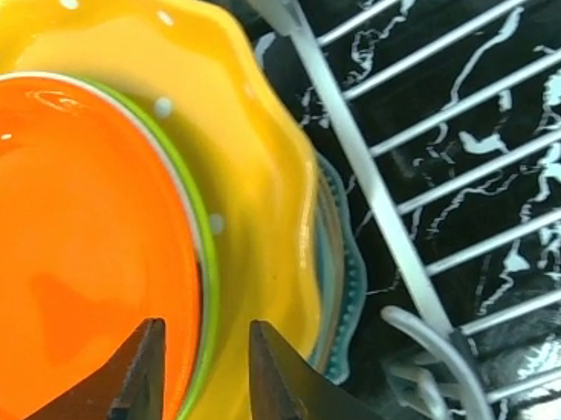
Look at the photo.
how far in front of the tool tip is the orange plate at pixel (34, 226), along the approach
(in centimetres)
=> 6.4 centimetres.
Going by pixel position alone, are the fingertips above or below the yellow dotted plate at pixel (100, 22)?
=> Below.
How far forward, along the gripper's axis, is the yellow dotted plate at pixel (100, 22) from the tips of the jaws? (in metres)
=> 0.123 metres.
